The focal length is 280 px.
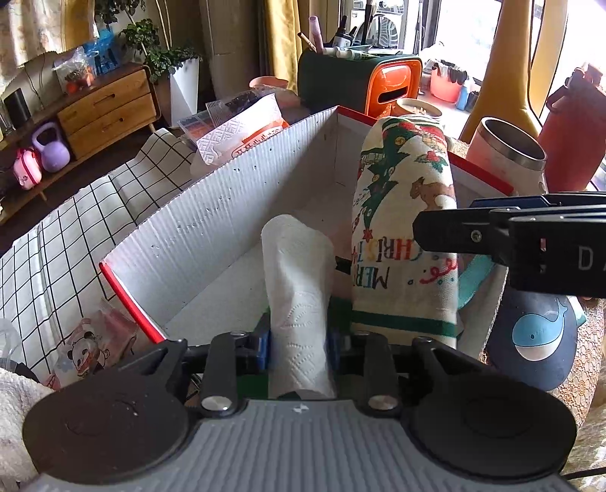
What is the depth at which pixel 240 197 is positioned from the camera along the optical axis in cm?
24.3

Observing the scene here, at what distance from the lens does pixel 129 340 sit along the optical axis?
210 millimetres

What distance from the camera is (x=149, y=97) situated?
45.60 inches

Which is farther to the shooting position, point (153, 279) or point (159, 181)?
point (159, 181)

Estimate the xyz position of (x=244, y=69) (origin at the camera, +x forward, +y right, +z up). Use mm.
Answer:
(1348, -318, 1039)

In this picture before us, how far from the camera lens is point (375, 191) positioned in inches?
6.09

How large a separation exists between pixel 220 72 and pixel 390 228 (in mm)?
1659

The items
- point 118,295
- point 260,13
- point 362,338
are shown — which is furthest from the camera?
point 260,13

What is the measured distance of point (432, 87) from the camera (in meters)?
1.970

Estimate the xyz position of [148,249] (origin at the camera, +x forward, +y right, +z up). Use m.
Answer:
(0.186, -0.110, 0.002)

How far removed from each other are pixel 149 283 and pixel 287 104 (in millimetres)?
338

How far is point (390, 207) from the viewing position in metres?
0.145

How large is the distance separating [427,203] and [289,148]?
0.549 ft

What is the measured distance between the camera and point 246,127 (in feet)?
0.934

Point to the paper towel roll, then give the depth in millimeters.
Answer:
(297,288), 136 millimeters

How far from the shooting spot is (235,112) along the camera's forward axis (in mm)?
391

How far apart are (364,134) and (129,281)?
0.263m

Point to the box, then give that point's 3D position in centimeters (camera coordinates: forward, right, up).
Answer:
(227, 212), at (23.9, -6.2, 3.4)

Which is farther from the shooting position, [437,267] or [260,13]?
[260,13]
